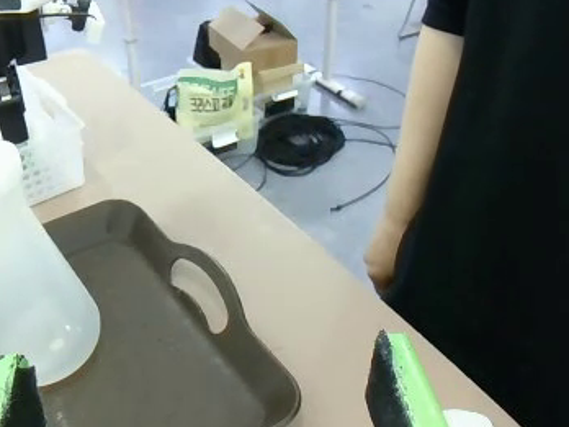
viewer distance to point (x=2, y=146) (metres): 0.332
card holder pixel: Card holder not found
